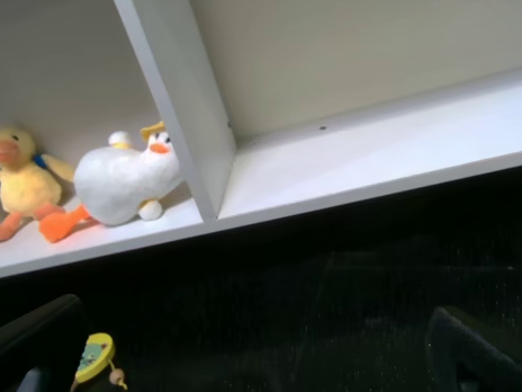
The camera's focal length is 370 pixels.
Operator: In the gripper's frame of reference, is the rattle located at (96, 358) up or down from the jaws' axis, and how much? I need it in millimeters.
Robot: down by 205
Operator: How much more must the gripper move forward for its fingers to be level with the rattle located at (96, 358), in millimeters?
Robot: 136
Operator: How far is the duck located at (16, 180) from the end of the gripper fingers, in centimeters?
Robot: 43.4
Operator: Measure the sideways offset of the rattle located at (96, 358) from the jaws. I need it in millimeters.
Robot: left by 147
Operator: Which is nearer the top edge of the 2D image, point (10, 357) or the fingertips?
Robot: the fingertips
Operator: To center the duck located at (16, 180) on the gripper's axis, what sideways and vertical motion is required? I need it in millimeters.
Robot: left by 290, down by 115
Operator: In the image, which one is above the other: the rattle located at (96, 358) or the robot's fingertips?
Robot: the robot's fingertips
